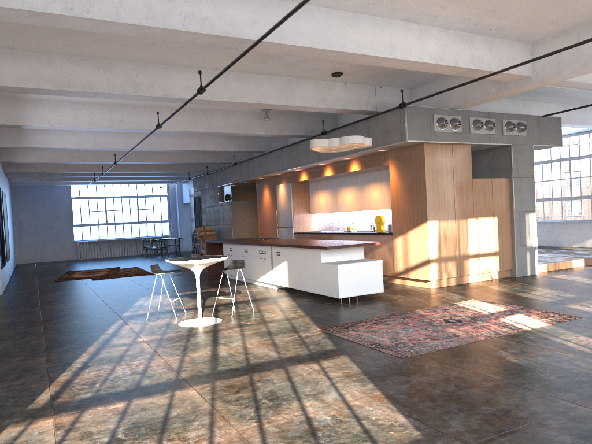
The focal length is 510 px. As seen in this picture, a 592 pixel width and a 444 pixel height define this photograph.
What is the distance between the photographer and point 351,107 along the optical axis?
32.1ft

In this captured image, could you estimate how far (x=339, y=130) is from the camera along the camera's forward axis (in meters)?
11.0

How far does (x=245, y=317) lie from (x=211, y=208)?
12.0 metres

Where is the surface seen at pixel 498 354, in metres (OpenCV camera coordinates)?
(1.79, 1.20, 5.08)

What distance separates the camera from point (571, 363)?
4.66 meters

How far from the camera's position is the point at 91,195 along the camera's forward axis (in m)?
25.0

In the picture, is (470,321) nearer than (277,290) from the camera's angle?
Yes

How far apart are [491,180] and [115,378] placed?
8002mm

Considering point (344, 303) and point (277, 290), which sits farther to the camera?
point (277, 290)

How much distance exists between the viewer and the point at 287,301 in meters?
8.96

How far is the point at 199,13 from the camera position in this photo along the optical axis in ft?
17.8

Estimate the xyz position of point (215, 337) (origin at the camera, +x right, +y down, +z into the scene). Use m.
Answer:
(-1.29, 1.32, 6.44)

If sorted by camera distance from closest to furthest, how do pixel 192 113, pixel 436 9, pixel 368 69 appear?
pixel 436 9 < pixel 368 69 < pixel 192 113

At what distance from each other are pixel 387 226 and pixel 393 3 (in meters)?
6.31

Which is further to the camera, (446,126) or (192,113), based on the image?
(192,113)

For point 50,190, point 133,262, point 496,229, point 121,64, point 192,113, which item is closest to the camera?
point 121,64

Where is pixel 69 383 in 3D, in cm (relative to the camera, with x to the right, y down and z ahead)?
(-235, 142, 484)

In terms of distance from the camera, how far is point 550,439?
3171 mm

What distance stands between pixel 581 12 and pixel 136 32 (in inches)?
221

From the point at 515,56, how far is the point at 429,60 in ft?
5.75

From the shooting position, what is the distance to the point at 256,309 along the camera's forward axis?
8311 millimetres

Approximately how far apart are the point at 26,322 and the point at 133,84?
418cm

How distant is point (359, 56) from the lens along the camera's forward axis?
6.53 meters
